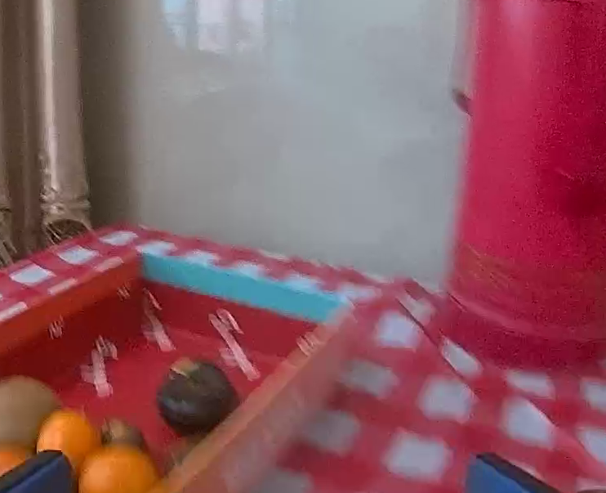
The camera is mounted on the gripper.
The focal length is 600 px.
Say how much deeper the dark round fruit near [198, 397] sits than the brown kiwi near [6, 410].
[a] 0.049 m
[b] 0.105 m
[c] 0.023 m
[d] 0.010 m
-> a
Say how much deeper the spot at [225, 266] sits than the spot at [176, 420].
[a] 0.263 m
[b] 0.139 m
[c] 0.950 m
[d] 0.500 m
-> a
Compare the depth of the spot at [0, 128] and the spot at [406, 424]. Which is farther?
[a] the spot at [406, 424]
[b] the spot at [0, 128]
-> b
